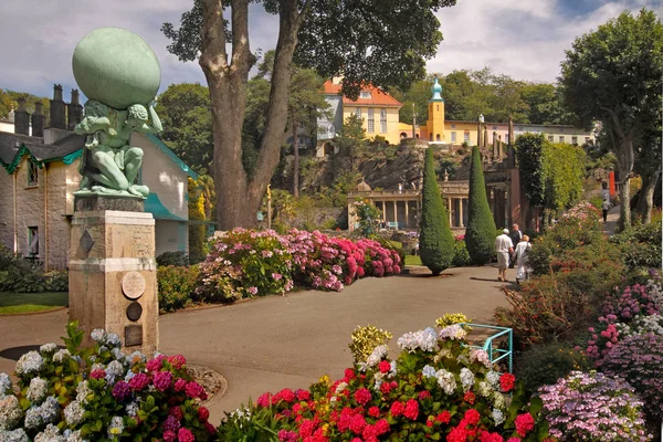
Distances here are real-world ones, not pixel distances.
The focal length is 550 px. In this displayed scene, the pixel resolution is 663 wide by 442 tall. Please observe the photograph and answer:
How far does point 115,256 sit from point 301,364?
2.99m

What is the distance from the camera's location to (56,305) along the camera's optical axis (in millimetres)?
12227

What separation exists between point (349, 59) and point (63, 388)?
1950 cm

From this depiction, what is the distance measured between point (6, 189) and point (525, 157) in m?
25.2

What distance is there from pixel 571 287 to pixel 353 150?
6448cm

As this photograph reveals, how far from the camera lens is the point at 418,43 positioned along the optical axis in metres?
19.3

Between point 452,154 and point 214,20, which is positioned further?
point 452,154

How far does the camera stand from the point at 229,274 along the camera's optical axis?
41.8 feet

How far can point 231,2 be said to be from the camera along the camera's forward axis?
15609 millimetres

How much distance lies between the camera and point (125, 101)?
6.73 meters

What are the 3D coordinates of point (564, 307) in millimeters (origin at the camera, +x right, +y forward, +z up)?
(3295, 7723, -1229)

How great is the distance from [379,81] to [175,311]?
1343 cm

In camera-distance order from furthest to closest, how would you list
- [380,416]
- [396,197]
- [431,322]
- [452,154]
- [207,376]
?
[452,154] > [396,197] > [431,322] > [207,376] > [380,416]

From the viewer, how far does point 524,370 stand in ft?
18.4

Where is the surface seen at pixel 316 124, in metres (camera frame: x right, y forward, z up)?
(-1.92, 70.31, 12.47)

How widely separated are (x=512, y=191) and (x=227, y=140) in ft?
63.4

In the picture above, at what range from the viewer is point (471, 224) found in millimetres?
21188

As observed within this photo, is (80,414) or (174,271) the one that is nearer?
(80,414)

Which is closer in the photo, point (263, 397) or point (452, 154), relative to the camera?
point (263, 397)

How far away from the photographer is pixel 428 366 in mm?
3273

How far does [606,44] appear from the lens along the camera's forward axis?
24438mm

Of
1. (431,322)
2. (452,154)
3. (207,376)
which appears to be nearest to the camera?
(207,376)

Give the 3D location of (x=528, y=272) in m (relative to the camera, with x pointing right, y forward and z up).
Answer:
(5.38, 14.88, -1.40)
